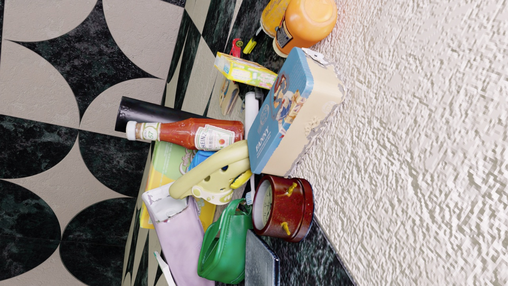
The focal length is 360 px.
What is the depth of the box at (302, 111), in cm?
48.7
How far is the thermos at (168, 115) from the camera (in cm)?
72.4
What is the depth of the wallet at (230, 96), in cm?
88.2
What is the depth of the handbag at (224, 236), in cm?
61.3
